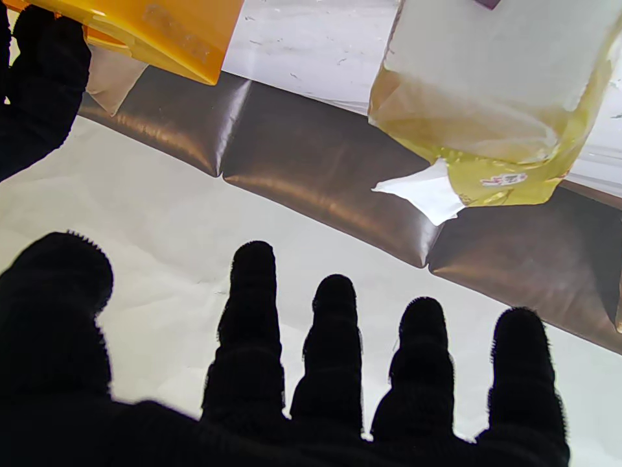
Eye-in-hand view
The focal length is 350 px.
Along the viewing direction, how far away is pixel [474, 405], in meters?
It's roughly 0.53 m from the lens.

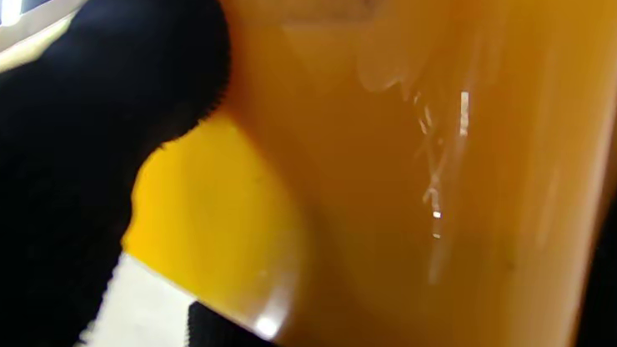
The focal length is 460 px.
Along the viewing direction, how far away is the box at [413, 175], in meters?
It's roughly 0.07 m from the lens.

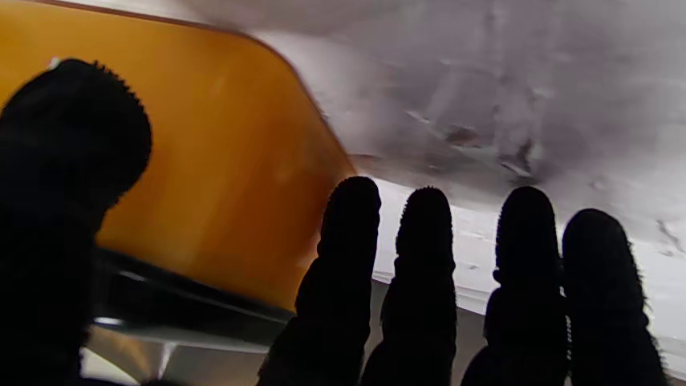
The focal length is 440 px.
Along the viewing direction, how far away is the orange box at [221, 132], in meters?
It's roughly 0.10 m from the lens.

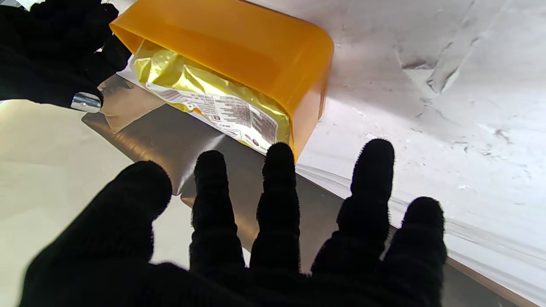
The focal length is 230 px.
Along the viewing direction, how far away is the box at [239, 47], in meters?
It's roughly 0.14 m from the lens.

